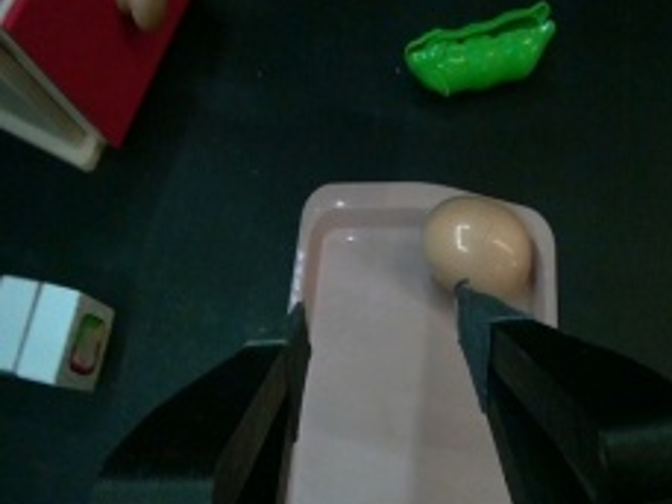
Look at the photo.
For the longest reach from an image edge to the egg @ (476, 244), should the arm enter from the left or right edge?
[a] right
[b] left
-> b
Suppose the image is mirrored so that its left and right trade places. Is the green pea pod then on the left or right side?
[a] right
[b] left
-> b
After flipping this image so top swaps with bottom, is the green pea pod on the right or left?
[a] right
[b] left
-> a
